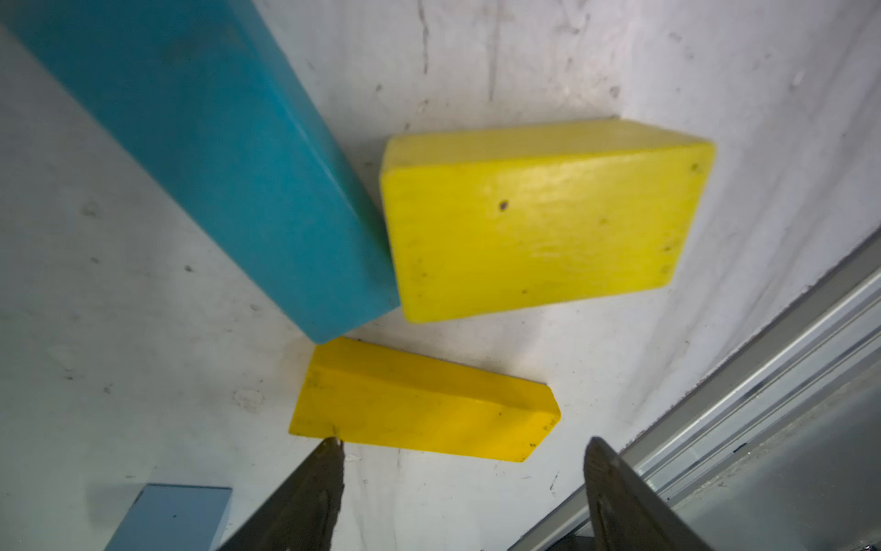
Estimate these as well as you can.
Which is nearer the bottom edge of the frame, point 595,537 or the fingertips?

point 595,537

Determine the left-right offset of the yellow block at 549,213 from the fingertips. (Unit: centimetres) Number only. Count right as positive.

1.6

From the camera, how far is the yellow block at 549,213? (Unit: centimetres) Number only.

5.4

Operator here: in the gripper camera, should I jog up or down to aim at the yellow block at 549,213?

up

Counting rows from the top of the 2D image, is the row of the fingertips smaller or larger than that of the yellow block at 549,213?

larger

